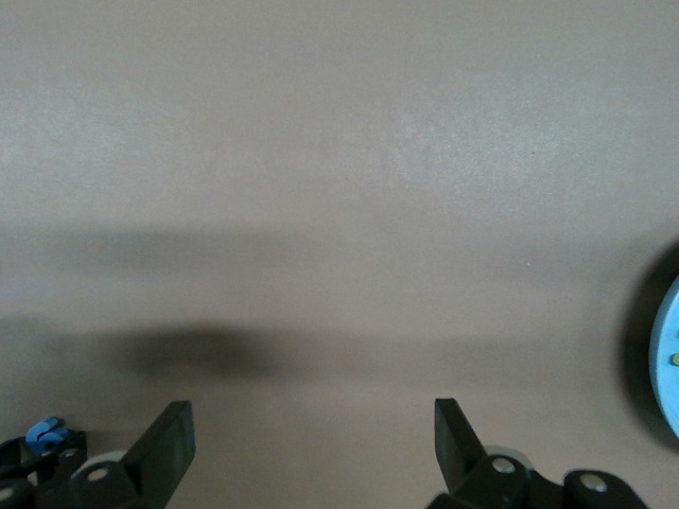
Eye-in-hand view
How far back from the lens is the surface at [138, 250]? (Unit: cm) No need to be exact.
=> 28 centimeters
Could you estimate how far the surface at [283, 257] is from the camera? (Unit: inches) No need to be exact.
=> 11 inches
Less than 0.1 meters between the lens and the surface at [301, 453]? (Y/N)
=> N
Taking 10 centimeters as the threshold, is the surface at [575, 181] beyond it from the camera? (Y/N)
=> Y
